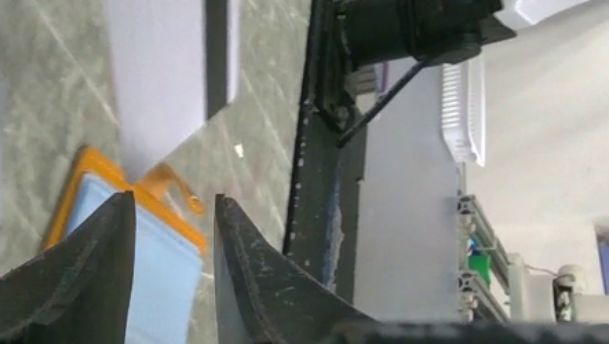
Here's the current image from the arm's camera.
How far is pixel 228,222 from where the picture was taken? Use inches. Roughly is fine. 5 inches
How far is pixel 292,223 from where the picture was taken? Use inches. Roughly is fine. 18 inches
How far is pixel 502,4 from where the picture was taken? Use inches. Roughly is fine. 19 inches
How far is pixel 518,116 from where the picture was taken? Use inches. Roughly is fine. 65 inches
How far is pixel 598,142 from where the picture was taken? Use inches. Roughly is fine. 69 inches
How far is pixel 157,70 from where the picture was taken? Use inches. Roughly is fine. 6 inches
